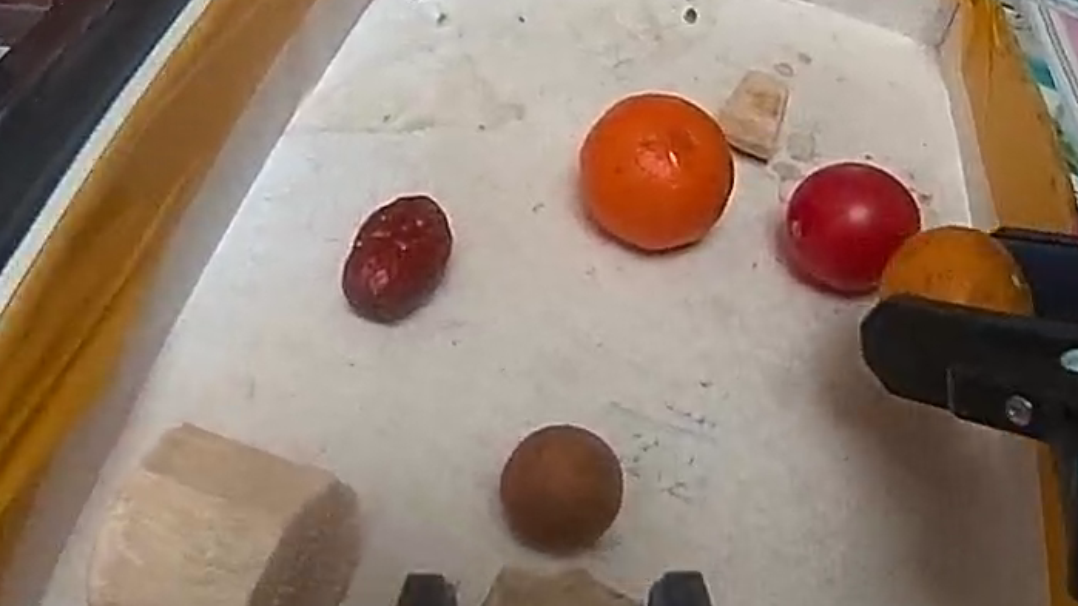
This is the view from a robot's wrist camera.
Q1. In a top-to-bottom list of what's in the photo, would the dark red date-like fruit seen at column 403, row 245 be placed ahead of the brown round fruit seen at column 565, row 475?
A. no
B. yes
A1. B. yes

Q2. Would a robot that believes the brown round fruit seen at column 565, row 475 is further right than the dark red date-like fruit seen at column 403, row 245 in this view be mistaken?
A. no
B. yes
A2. A. no

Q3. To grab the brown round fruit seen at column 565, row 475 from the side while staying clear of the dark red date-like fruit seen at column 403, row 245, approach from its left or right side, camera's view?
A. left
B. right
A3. B. right

